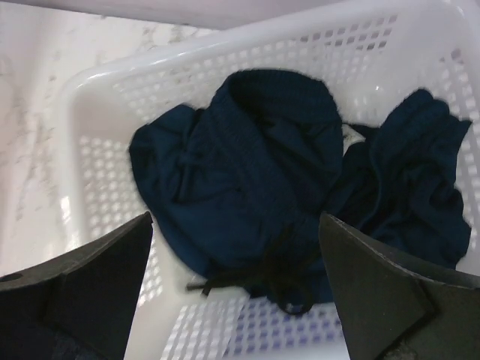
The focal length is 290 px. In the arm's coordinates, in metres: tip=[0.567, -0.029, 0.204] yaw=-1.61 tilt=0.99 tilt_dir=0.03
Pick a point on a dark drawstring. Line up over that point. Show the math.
Dark drawstring: pixel (282, 279)
Spot straight below the gripper: (249, 218)
Gap right in the image ≈ 0.029 m
Gap up in the image ≈ -0.055 m
Image right, in the arm's axes = (cos(yaw), sin(yaw)) = (cos(-1.61), sin(-1.61)) = (-0.039, -0.999)
Image up, in the arm's axes = (-sin(yaw), cos(yaw)) = (0.999, -0.039)
Move = gap right · image right + gap up · image up = 0.029 · (-0.039, -0.999) + (-0.055) · (0.999, -0.039) = (-0.056, -0.027) m
New position = tip + move = (0.567, -0.029) + (-0.056, -0.027) = (0.511, -0.056) m
Distance to move = √((-0.056)² + (-0.027)²) = 0.062 m
Lined up to begin with (within 0.02 m)? 0.062 ≥ 0.02, so no
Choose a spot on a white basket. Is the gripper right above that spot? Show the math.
White basket: pixel (376, 50)
Spot straight below the gripper: (249, 218)
Gap right in the image ≈ 0.123 m
Gap up in the image ≈ 0.159 m
Image right, in the arm's axes = (cos(yaw), sin(yaw)) = (cos(-1.61), sin(-1.61)) = (-0.039, -0.999)
Image up, in the arm's axes = (-sin(yaw), cos(yaw)) = (0.999, -0.039)
Move = gap right · image right + gap up · image up = 0.123 · (-0.039, -0.999) + 0.159 · (0.999, -0.039) = (0.154, -0.129) m
New position = tip + move = (0.567, -0.029) + (0.154, -0.129) = (0.721, -0.158) m
Distance to move = √(0.154² + (-0.129)²) = 0.201 m
Lined up (within 0.02 m)? 0.201 ≥ 0.02, so no
